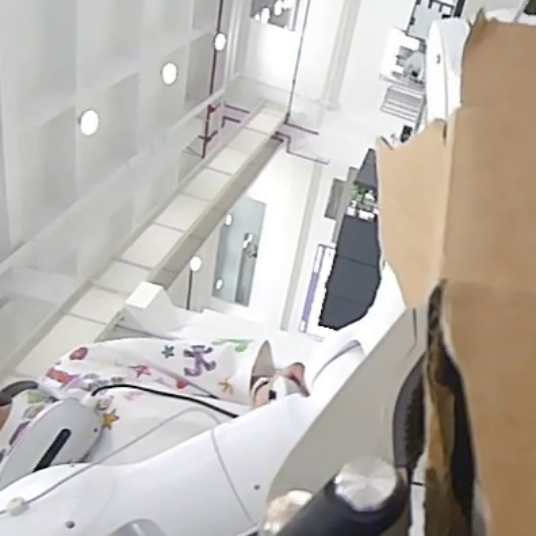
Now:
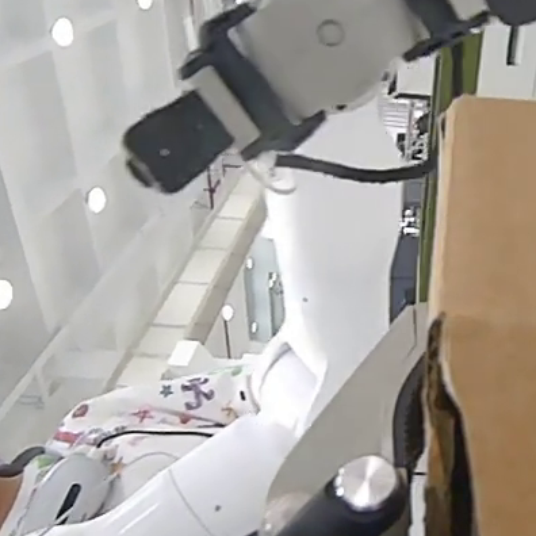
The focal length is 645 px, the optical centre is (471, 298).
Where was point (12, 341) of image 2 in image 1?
out of view
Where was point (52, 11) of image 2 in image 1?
out of view
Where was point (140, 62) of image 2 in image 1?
out of view
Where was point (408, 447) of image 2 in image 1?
on the gripper
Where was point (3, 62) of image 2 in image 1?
out of view
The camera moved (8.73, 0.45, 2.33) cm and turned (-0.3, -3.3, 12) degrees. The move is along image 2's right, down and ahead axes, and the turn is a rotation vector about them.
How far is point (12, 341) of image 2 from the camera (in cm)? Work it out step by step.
Match in image 1: out of view, so can't triangulate
Depth ≈ 519.6 cm
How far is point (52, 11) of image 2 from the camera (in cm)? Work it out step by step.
Match in image 1: out of view, so can't triangulate
Depth ≈ 503.7 cm
